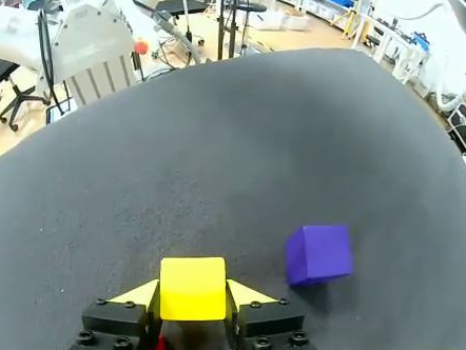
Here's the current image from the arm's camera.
1. Which way does the yellow cube @ x=192, y=287 slide in the picture if it's pulled toward the purple cube @ x=317, y=255, right or left?
A. left B. right
B
2. From the camera's view, is the claim 'the yellow cube @ x=192, y=287 is not left of the purple cube @ x=317, y=255' mistaken?
A. no B. yes
B
